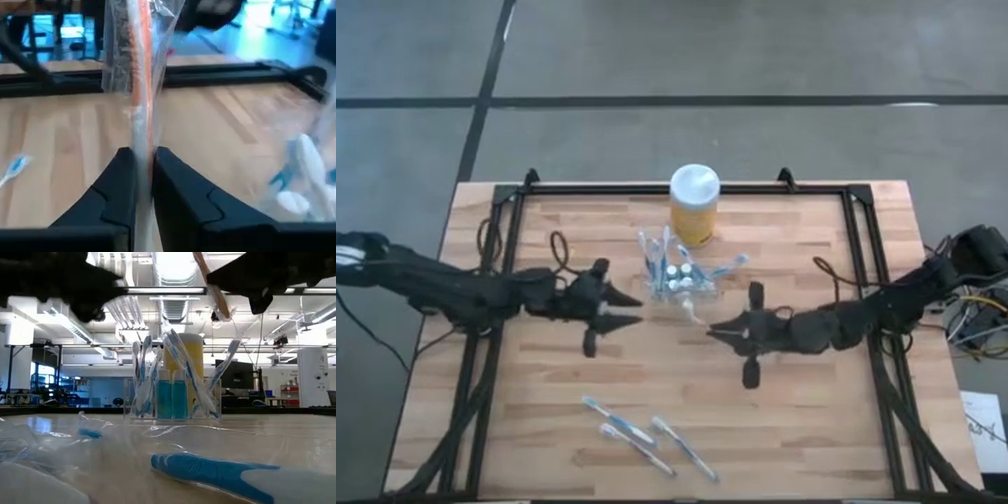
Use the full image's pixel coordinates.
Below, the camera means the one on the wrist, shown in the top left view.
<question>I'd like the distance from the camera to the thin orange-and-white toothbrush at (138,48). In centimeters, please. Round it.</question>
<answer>10 cm</answer>
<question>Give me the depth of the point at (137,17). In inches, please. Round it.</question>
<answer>4 in</answer>
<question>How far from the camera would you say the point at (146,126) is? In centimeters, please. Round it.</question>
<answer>11 cm</answer>
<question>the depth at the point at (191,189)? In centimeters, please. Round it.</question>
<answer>8 cm</answer>
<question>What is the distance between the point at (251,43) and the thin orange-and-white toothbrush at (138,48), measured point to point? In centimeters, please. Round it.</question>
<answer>368 cm</answer>
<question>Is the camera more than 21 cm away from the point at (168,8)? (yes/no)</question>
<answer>No</answer>
